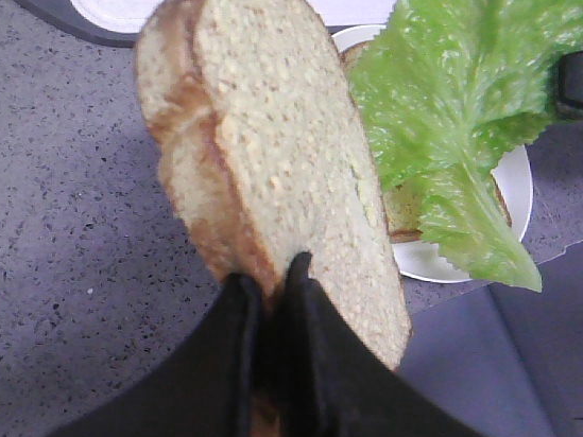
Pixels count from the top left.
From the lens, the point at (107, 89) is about 11.4 inches away.
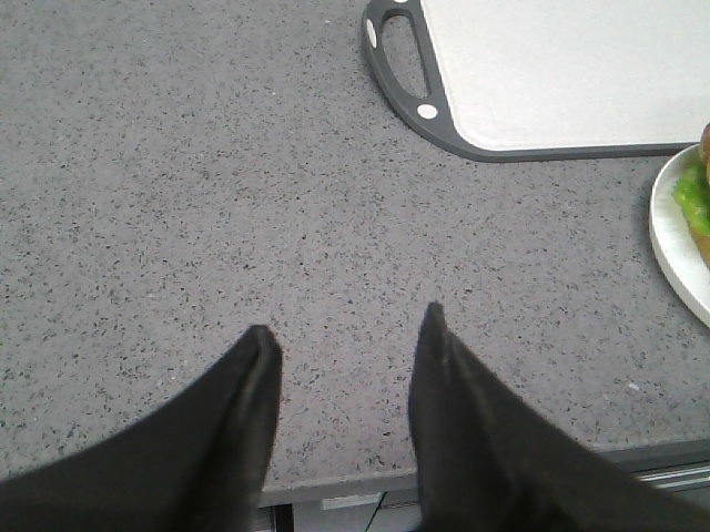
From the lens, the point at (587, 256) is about 13.8 inches away.
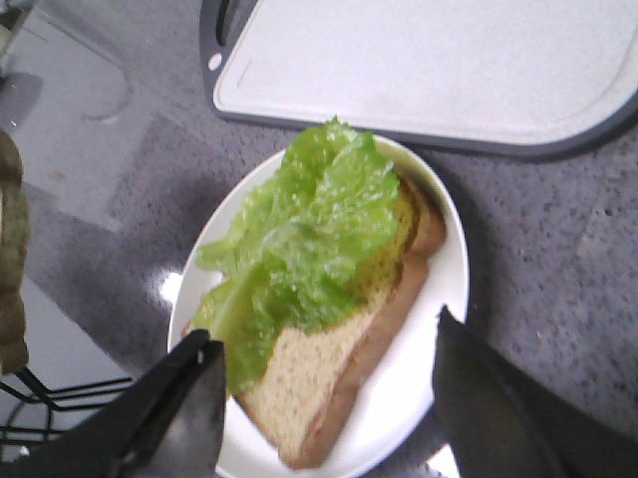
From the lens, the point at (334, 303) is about 8.3 inches away.
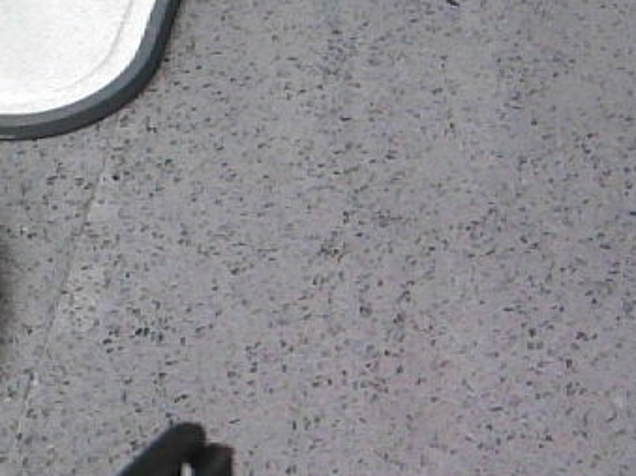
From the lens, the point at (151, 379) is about 11.3 inches away.
